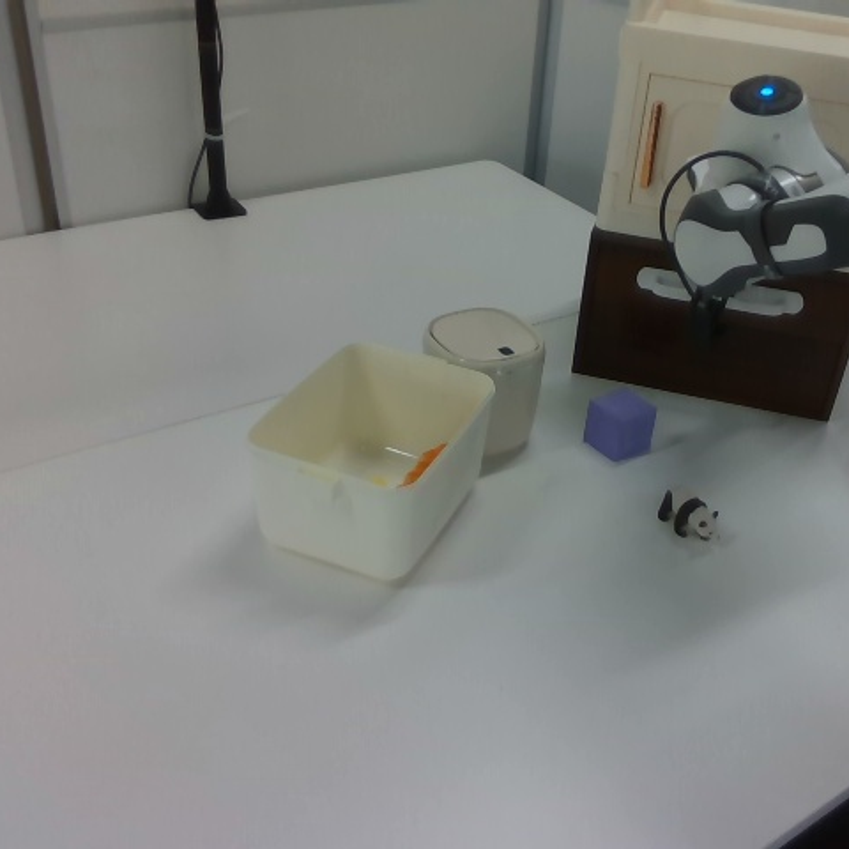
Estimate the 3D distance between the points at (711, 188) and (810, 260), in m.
0.258
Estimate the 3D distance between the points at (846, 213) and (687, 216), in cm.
20.5
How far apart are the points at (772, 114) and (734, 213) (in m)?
0.117
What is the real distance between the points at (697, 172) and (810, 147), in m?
0.181
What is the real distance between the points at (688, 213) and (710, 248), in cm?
4.6
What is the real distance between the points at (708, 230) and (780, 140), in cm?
11.7
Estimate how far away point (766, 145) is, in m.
1.022
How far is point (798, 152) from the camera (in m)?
1.007
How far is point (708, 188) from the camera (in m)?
1.122
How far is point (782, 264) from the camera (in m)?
0.917
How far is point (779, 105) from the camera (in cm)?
100.9
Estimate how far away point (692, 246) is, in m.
1.007
